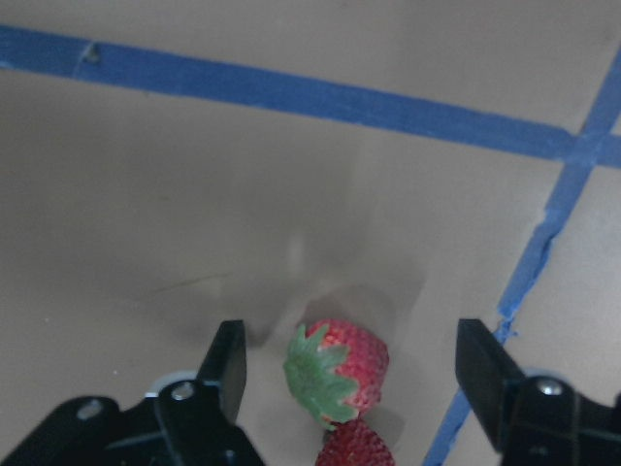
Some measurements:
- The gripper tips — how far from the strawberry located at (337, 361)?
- Looks like 0.028 meters.
